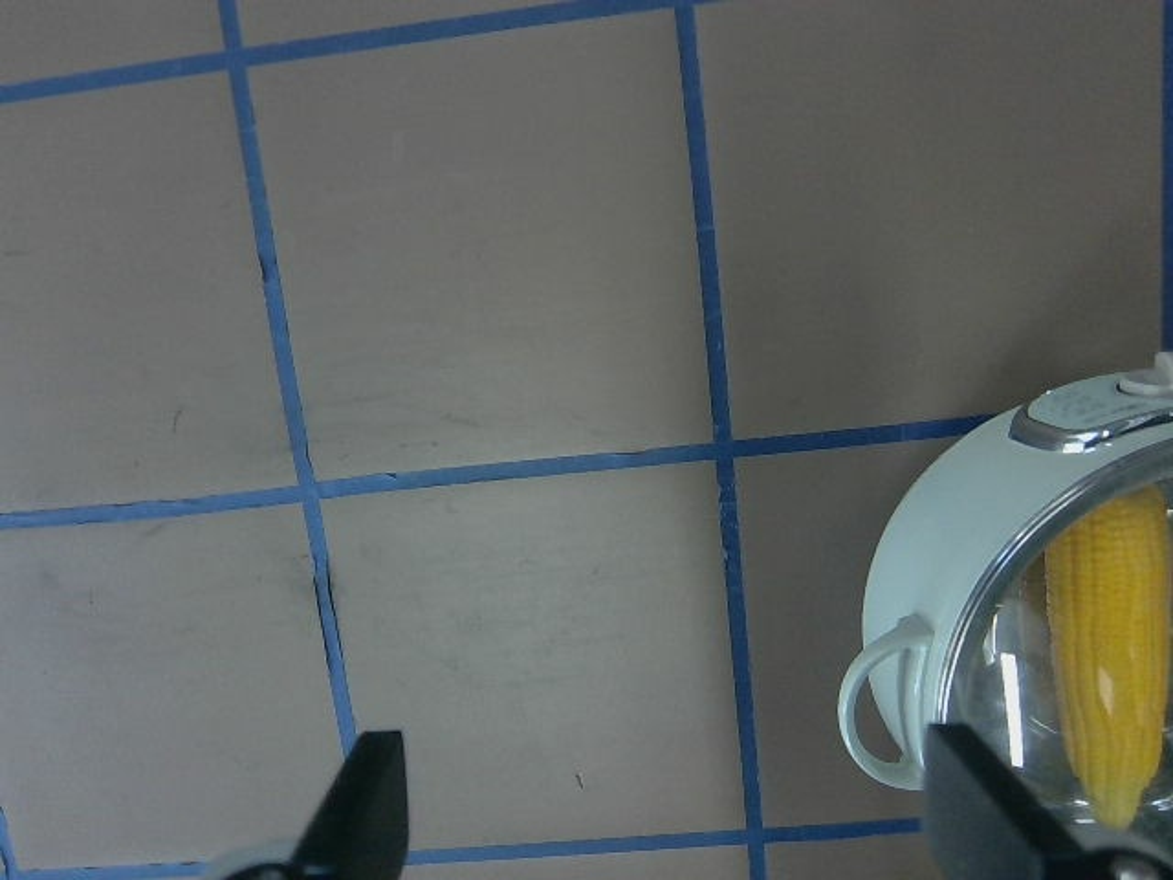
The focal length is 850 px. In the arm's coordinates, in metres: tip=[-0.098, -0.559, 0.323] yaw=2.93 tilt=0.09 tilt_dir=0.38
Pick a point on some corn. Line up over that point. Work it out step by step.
Corn: pixel (1109, 560)
Spot straight below the gripper: (654, 458)
Offset right in the picture ≈ 0.202 m
Offset up in the picture ≈ -0.029 m
Picture right, in the arm's axes = (cos(yaw), sin(yaw)) = (cos(2.93), sin(2.93)) = (-0.978, 0.210)
Picture up, in the arm's axes = (-sin(yaw), cos(yaw)) = (-0.210, -0.978)
Move = offset right × picture right + offset up × picture up = 0.202 × (-0.978, 0.210) + (-0.029) × (-0.210, -0.978) = (-0.191, 0.071) m
Target = tip + move = (-0.098, -0.559) + (-0.191, 0.071) = (-0.289, -0.488) m
Distance to move = √((-0.191)² + 0.071²) = 0.204 m
Lined up before the move (within 0.02 m)? 0.204 ≥ 0.02, so no
